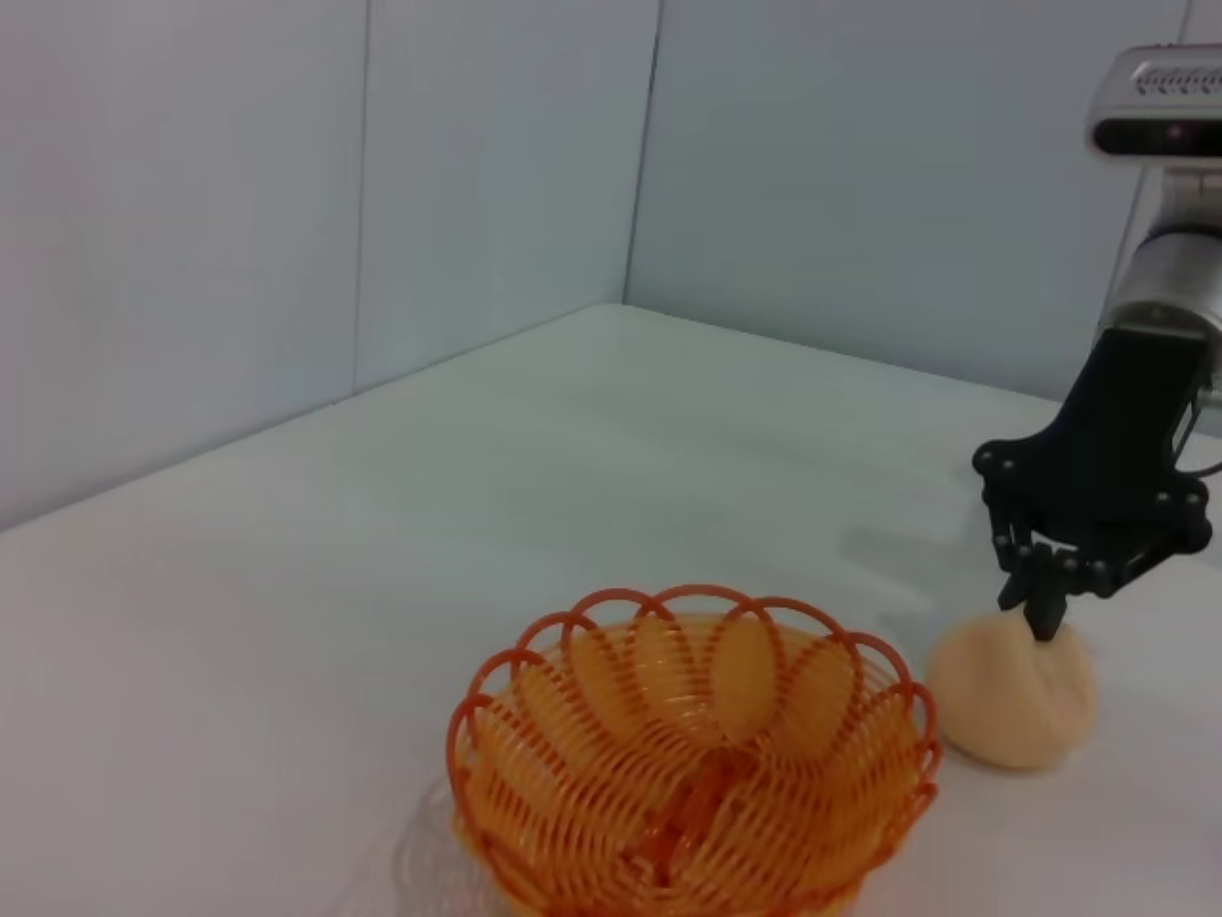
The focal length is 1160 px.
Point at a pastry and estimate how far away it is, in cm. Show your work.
Location: (1011, 692)
Edges: (1000, 615), (1026, 771)
Span in the image = sqrt((1026 - 1000)^2 + (771 - 615)^2) = 158 px
Real span ≈ 5.7 cm
Depth = focal length * real span / span in the image = 1160 * 5.7 / 158 = 41.8 cm
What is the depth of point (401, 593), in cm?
49.1
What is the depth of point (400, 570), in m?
0.509
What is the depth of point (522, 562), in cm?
53.0
